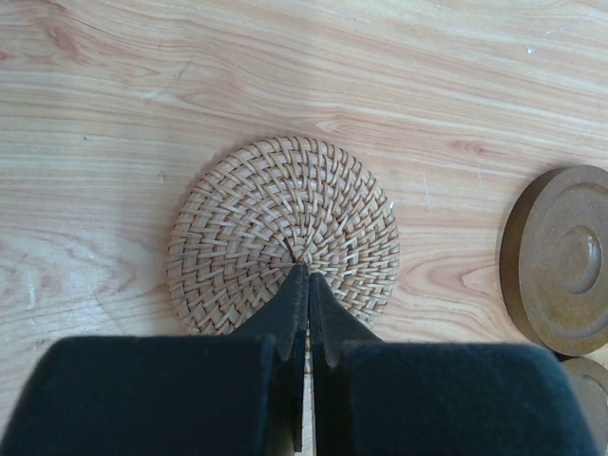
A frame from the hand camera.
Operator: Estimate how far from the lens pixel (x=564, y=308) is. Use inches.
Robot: 8.2 inches
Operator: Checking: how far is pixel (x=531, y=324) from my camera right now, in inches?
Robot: 7.7 inches
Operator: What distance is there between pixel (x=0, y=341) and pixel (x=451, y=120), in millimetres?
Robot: 206 millimetres
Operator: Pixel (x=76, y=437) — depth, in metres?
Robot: 0.028 metres
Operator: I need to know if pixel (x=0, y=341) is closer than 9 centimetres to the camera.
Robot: No
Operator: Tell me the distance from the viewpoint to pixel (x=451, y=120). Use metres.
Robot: 0.185 metres
